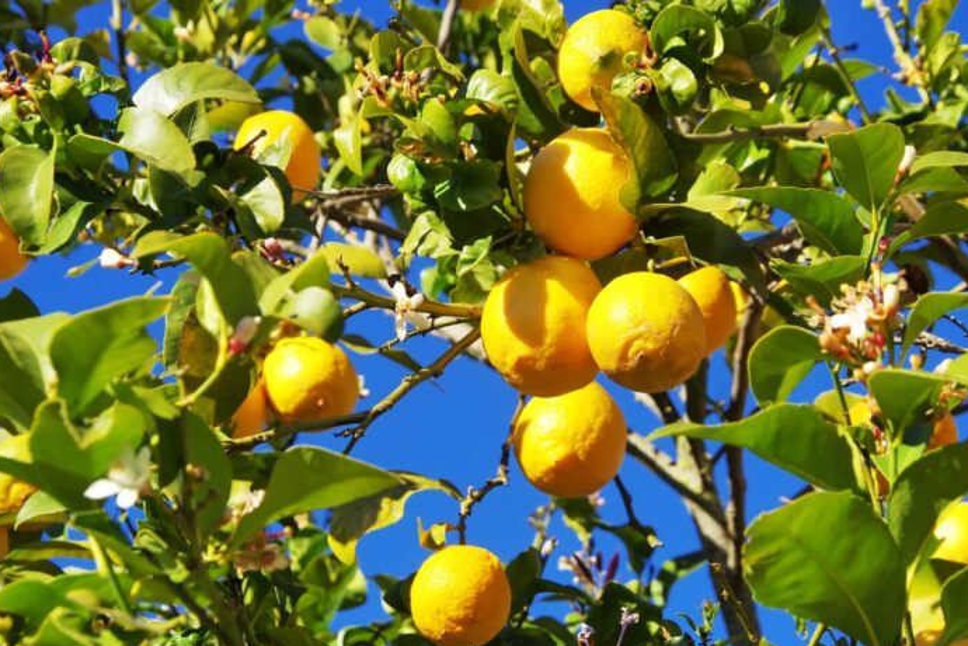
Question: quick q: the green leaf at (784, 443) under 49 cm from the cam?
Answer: No

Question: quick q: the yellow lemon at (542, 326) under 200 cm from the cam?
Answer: Yes

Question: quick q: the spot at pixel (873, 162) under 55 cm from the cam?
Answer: No

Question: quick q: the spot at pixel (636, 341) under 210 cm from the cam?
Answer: Yes

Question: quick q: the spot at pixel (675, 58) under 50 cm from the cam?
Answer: No

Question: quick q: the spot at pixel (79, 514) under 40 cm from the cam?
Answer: No

